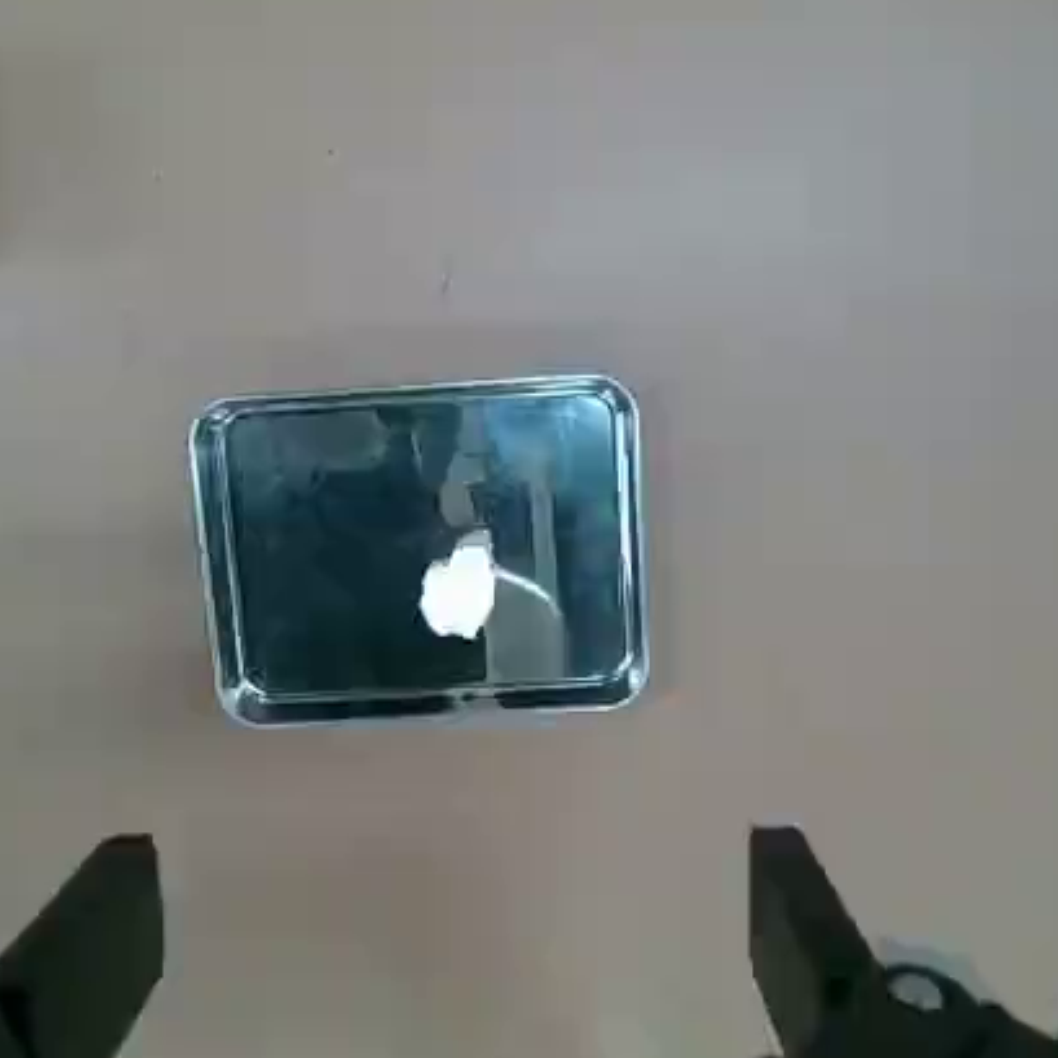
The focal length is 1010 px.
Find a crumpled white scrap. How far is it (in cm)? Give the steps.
Location: (459, 591)
Edge pixels: (451, 635), (466, 535)
Size in pixels = √((466 − 451)² + (635 − 535)²) = 101 px
Real size ≈ 6.3 cm
Distance = focal length × real size / size in pixels = 1010 × 6.3 / 101 = 63.0 cm
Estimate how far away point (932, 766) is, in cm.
63.1
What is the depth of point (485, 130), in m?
0.578
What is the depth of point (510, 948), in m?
0.654
